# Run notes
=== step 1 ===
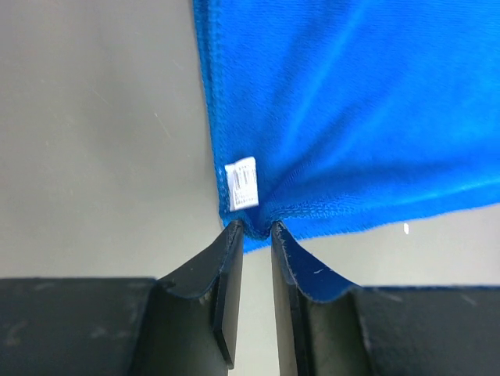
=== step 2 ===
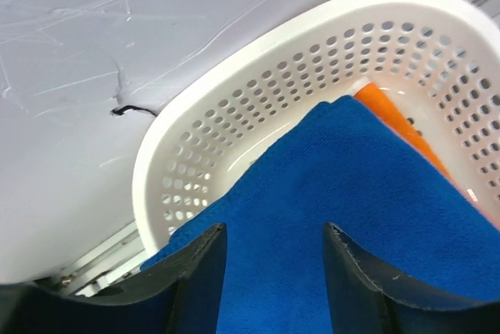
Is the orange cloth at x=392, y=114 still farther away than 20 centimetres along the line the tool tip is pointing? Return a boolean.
False
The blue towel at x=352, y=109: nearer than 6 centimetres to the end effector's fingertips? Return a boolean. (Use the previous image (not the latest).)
False
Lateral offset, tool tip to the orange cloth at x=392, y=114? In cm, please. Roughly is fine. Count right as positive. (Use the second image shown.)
9
